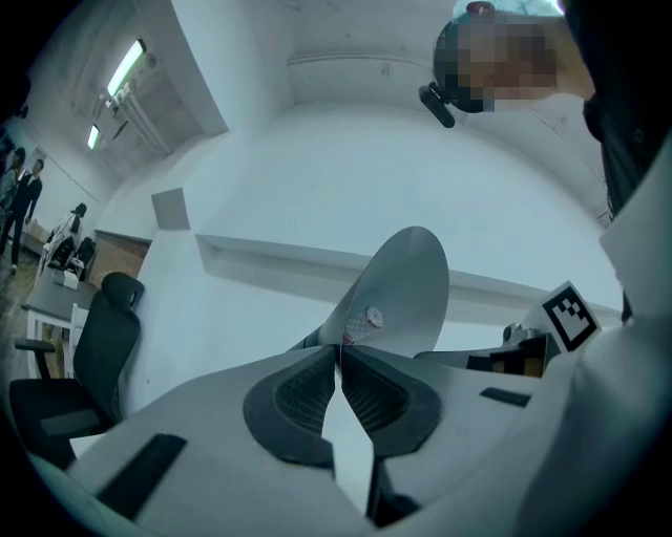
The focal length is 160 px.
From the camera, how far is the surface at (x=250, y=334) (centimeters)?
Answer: 58.0
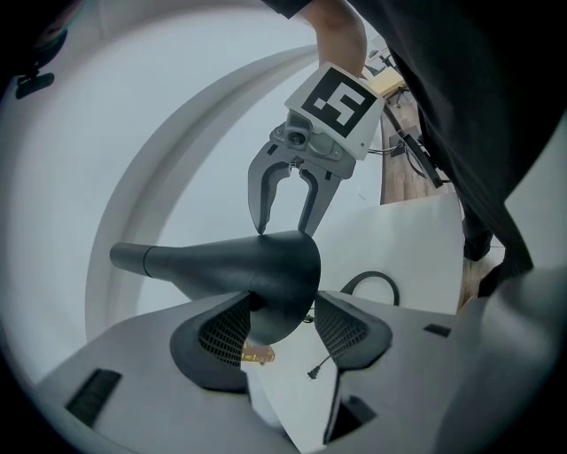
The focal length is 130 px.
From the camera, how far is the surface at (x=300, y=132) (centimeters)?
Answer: 11.5
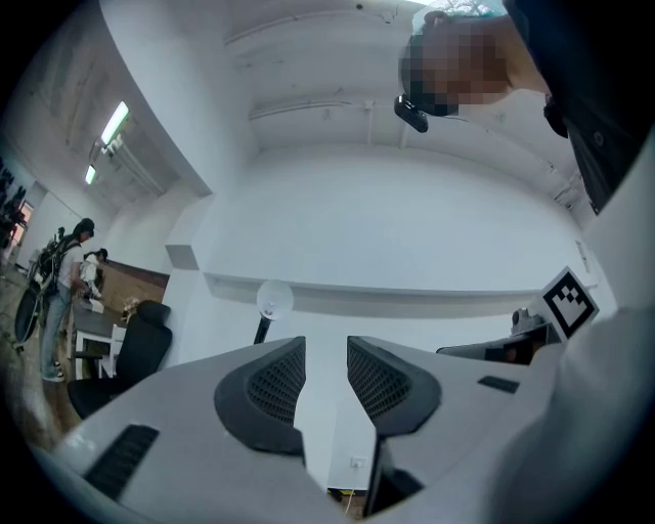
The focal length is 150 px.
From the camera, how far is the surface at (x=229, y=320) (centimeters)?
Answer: 95.7
